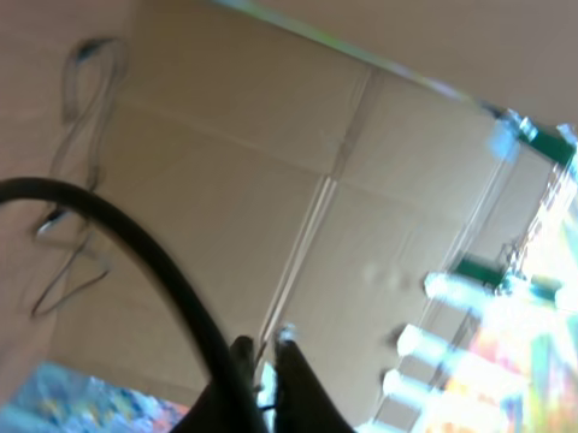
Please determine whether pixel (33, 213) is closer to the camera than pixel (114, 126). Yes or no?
Yes.
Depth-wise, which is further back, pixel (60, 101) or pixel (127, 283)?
Pixel (127, 283).
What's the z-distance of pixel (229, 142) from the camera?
29.0 inches.
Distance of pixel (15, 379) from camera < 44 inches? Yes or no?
Yes.
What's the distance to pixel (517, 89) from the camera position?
22.4 inches.
